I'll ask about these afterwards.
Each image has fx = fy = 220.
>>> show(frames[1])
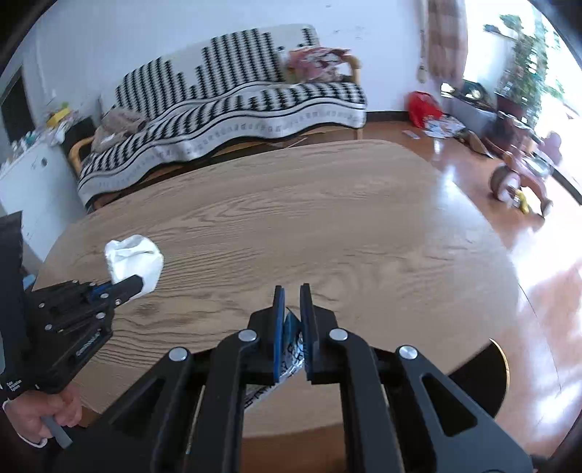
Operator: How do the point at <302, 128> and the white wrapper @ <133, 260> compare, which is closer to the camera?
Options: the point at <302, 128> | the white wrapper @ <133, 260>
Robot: the white wrapper @ <133, 260>
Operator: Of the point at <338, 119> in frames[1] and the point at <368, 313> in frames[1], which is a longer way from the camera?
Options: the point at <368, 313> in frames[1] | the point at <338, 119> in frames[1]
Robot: the point at <338, 119> in frames[1]
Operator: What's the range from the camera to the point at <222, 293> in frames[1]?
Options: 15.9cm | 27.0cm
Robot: 27.0cm
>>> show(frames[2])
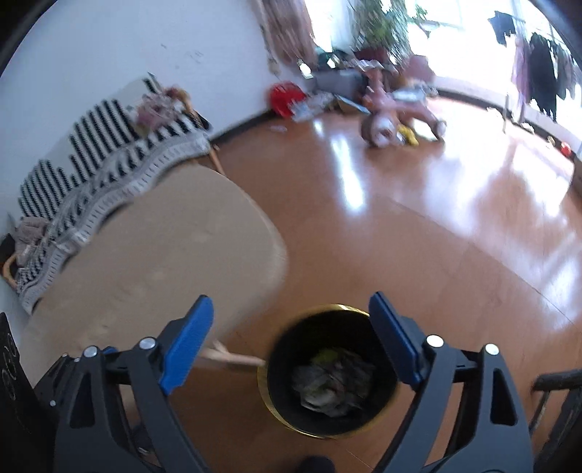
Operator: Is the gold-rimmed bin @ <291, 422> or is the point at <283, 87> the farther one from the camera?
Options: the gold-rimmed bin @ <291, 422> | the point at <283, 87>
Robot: the point at <283, 87>
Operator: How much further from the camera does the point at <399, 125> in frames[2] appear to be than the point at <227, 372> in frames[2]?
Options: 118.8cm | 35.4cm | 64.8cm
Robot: 64.8cm
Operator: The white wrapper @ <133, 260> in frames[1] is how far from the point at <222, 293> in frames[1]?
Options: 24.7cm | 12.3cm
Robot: 12.3cm
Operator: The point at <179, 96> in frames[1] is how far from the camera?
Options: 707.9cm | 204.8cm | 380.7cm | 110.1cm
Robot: 110.1cm
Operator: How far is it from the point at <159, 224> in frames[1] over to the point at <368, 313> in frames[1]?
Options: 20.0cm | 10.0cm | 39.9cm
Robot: 39.9cm
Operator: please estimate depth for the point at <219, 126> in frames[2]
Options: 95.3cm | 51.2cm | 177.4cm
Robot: 177.4cm
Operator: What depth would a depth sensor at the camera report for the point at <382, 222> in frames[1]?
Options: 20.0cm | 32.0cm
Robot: 32.0cm
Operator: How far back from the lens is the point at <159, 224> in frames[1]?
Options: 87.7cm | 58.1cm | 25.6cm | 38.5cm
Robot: 38.5cm
